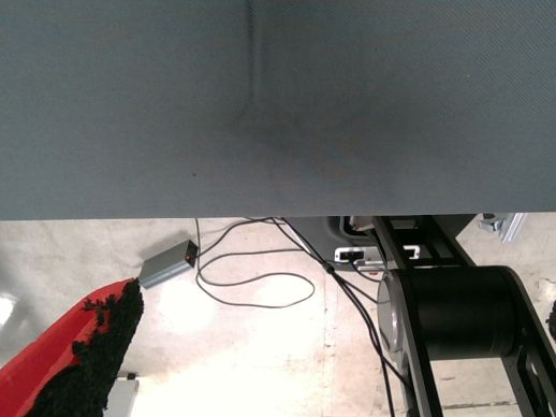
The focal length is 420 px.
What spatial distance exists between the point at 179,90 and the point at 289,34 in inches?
2.21

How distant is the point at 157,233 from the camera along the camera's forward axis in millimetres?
1495

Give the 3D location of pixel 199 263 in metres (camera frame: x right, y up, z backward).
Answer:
(-0.291, -0.206, -1.591)

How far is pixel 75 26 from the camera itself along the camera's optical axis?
0.178m

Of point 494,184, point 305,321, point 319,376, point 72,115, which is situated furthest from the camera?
point 319,376

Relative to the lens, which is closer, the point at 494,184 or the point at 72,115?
the point at 72,115

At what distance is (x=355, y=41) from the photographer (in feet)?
0.590

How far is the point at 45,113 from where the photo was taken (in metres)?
0.203

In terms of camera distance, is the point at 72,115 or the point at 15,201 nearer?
the point at 72,115

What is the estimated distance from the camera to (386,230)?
741mm

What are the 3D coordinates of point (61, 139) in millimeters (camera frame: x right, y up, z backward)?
(-106, 34, -212)

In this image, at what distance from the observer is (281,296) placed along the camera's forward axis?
5.572 feet

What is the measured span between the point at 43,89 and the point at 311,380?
214.3cm

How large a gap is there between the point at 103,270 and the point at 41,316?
16.82 inches

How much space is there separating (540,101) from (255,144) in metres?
0.142

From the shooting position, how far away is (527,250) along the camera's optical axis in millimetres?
1532

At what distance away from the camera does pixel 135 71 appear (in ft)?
0.622
